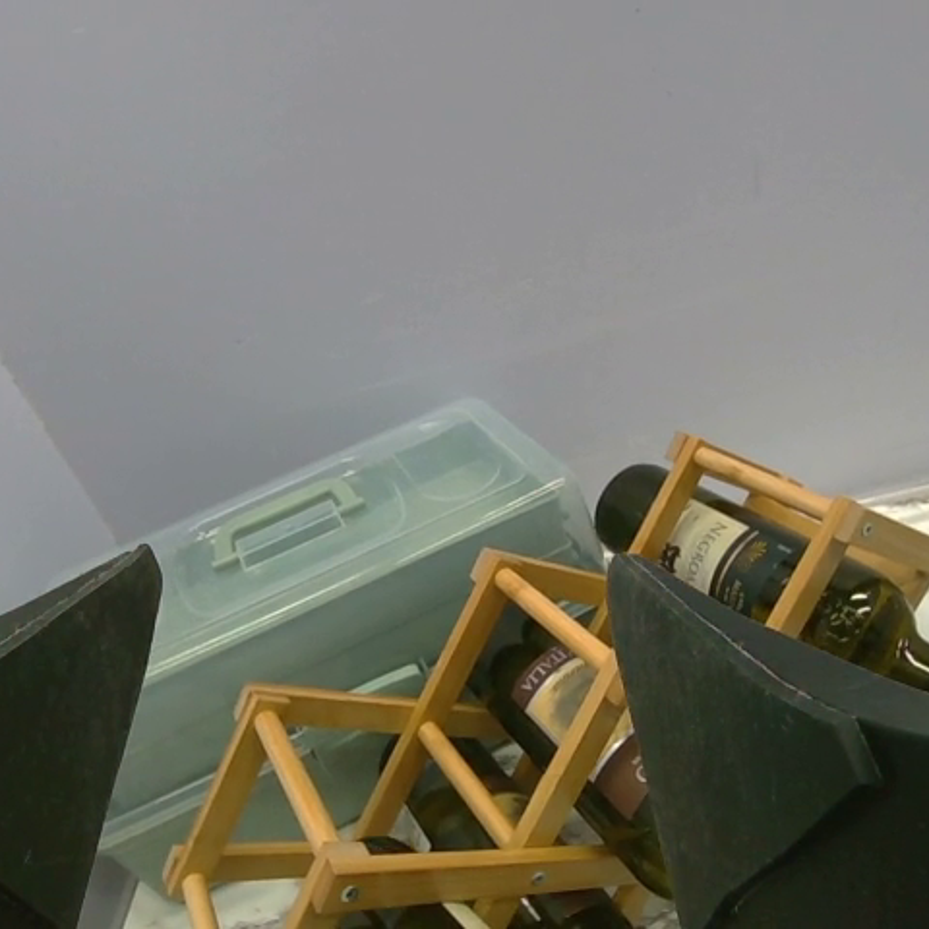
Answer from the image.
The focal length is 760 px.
### how far do I still have to push forward to be even with the wine bottle at pixel (537,688)
A rough figure will do. Tell me briefly.
Looks like 10 cm.

### How far is the wine rack at pixel (347,879) from the end of the gripper fingers? A rough figure will do. Tell me briefly.
20 cm.

### Would the gripper have to move left or right to meet the wine bottle at pixel (537,688)? Tell me briefly.
Right.

